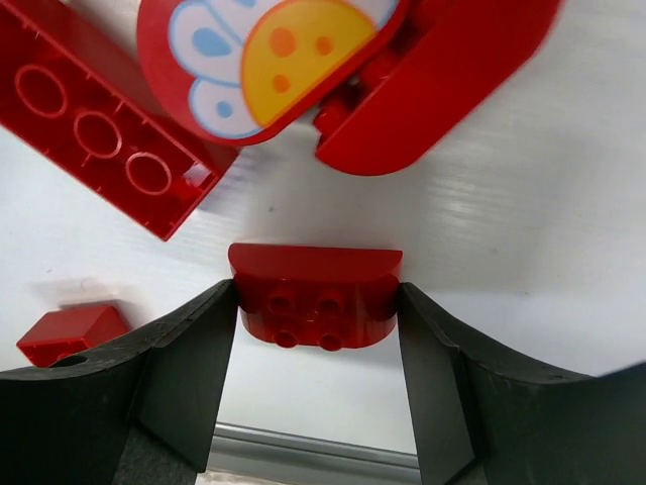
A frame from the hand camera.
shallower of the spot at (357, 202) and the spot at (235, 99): spot at (235, 99)
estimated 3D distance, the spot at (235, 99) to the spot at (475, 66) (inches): 2
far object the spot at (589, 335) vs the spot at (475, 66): spot at (589, 335)
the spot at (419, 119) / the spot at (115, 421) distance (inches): 3
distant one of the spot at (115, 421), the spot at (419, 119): spot at (419, 119)
